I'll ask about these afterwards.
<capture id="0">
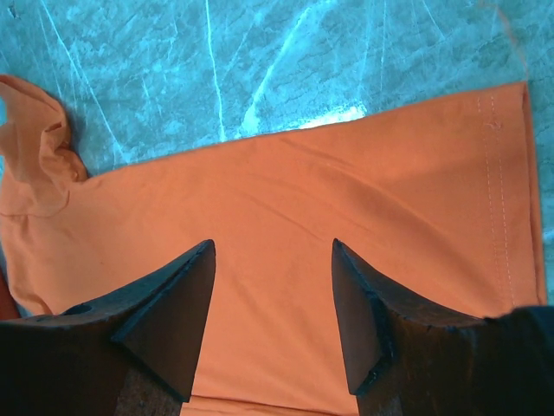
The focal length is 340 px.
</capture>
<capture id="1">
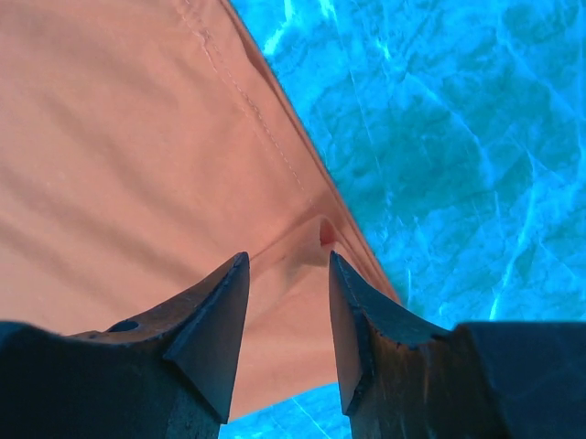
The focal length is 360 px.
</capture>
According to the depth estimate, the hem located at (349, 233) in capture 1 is eighteen centimetres from the camera.
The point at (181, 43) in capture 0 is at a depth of twenty-six centimetres.
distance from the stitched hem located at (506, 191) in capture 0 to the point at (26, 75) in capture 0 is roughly forty-five centimetres
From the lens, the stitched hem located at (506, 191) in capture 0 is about eighteen centimetres away.
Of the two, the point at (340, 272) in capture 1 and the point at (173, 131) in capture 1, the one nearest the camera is the point at (340, 272) in capture 1.
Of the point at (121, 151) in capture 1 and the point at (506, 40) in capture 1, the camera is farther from the point at (121, 151) in capture 1.
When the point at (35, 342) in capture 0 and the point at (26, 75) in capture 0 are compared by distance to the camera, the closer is the point at (35, 342) in capture 0.
